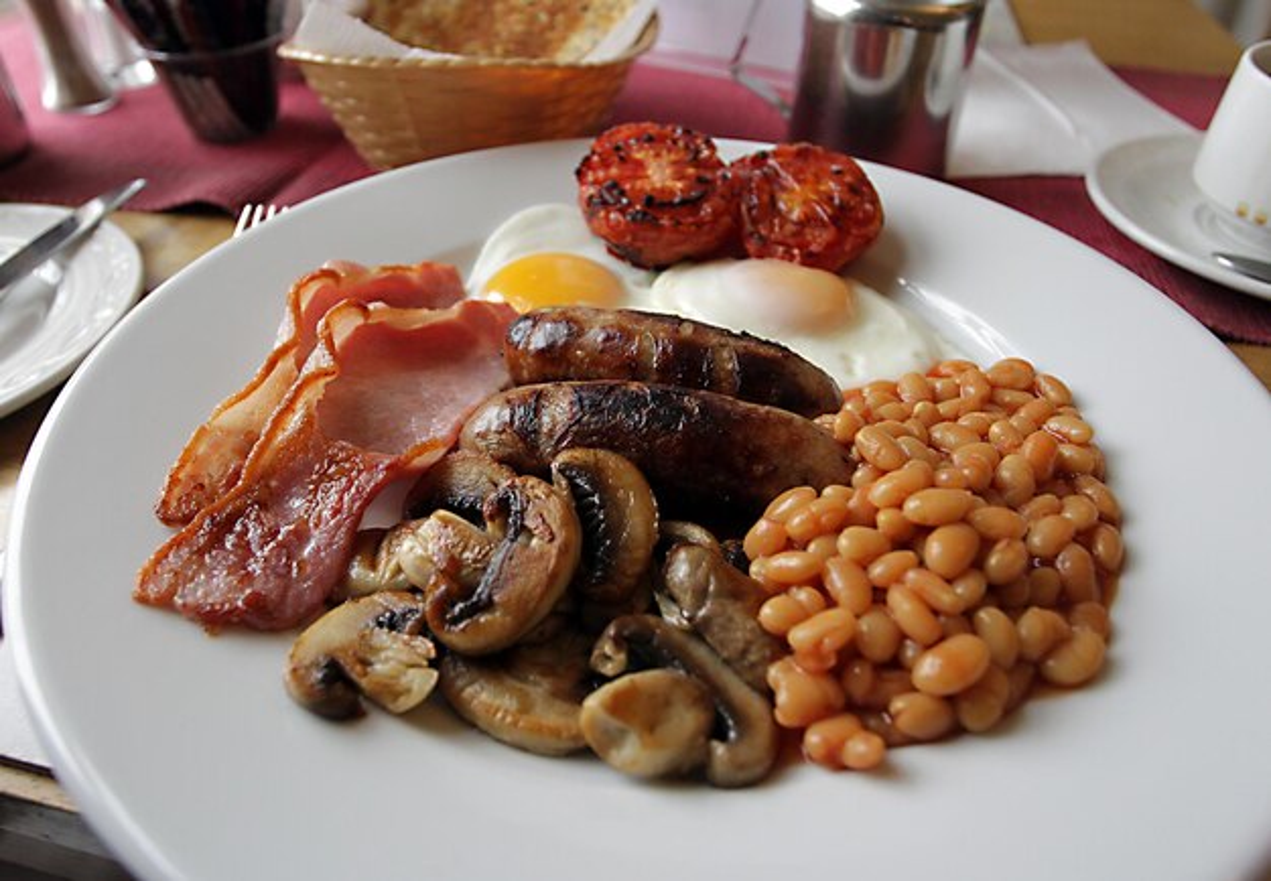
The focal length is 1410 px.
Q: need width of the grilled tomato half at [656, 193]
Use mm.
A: About 57 mm.
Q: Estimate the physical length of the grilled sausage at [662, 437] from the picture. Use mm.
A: About 103 mm.
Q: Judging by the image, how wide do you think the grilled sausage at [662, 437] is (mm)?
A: About 28 mm.
